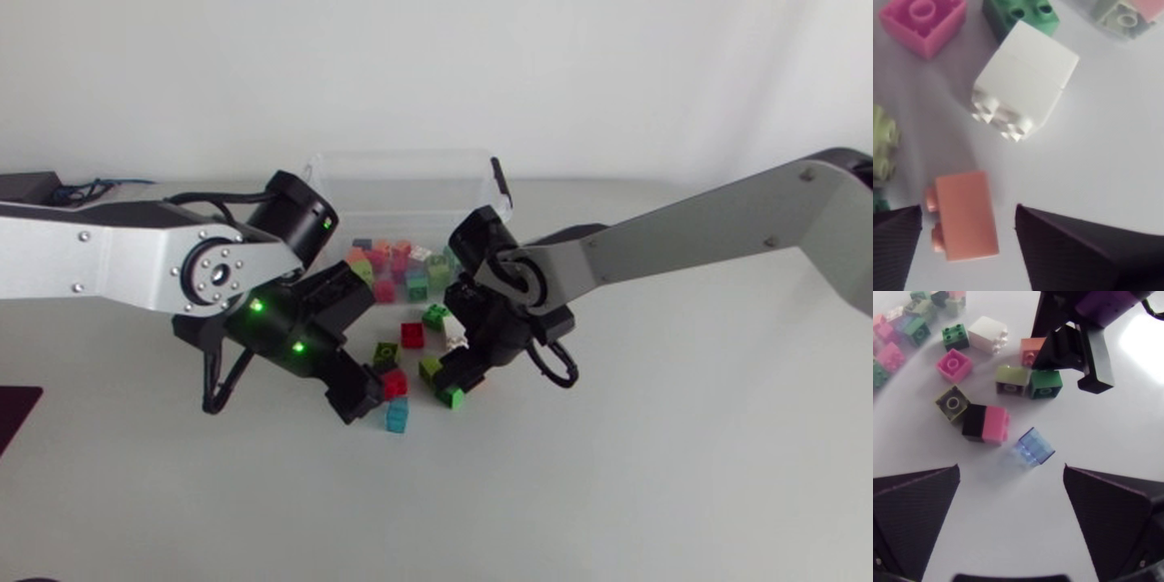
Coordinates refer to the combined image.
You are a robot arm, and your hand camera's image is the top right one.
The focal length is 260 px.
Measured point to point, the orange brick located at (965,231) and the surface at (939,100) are 2.6 in apart.
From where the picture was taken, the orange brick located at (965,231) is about 3.5 in away.
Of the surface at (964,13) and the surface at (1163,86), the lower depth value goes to the surface at (964,13).
